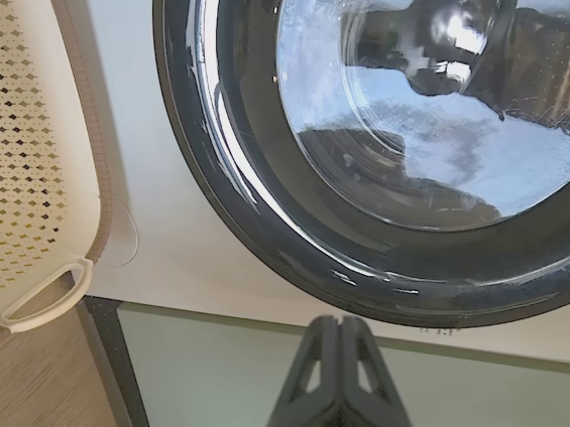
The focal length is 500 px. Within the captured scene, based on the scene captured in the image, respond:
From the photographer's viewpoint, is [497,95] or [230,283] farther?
[230,283]

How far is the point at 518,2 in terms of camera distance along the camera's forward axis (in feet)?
1.356

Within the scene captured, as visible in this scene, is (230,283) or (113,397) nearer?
(230,283)

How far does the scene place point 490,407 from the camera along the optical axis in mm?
588

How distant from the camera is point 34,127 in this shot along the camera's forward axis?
521 millimetres

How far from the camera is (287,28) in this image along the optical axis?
18.47 inches

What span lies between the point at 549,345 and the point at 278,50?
424 millimetres

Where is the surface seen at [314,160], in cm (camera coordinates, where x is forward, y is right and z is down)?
(50.5, 3.0, -5.2)

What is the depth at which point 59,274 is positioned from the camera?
497mm

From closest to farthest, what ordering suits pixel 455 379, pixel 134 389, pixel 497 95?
pixel 497 95 → pixel 455 379 → pixel 134 389

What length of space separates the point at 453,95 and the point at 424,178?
0.269 feet

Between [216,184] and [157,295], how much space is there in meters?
0.226

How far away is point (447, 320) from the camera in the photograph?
1.578 feet

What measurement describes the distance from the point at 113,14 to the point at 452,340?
49.0 centimetres

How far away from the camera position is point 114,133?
21.84 inches

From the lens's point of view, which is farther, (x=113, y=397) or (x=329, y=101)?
(x=113, y=397)

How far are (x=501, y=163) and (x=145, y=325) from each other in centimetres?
49.5

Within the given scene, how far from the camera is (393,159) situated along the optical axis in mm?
489

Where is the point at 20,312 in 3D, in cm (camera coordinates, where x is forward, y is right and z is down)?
(45.7, -23.2, 8.9)

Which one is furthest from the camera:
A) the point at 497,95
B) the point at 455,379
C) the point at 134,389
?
the point at 134,389

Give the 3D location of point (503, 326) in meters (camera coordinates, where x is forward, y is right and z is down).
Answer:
(0.526, 0.245, 0.127)

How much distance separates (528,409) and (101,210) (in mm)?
548

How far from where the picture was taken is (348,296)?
501 millimetres
